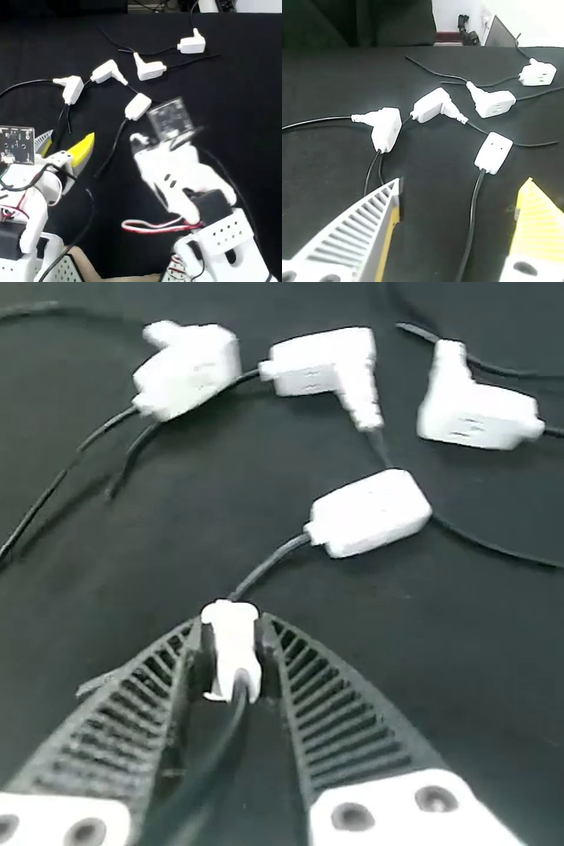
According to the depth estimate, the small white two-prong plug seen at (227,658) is 12.7cm from the camera.
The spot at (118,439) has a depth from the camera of 30.1cm.
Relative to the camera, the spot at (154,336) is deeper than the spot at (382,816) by 25.2cm.
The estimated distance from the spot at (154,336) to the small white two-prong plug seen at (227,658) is 26.7cm.
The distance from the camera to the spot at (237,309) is 34.8cm.
